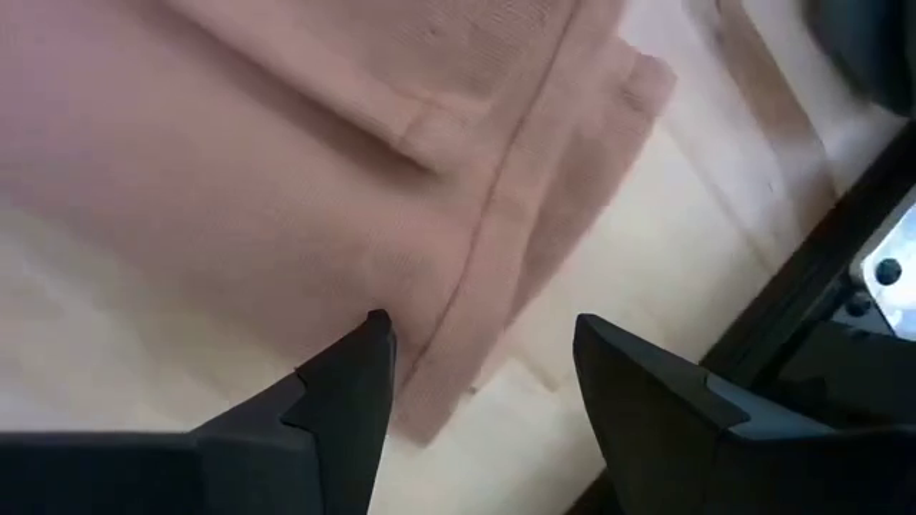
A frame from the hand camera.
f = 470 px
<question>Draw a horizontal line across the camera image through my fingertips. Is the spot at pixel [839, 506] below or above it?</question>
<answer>The spot at pixel [839, 506] appears below the fingertips in the camera image.</answer>
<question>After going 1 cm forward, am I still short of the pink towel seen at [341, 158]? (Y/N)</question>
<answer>Y</answer>
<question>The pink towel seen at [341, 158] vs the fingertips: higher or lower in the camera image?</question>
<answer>The pink towel seen at [341, 158] is higher in the camera image.</answer>
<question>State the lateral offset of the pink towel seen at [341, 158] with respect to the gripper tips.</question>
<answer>Roughly 43 mm to the left for the pink towel seen at [341, 158].</answer>
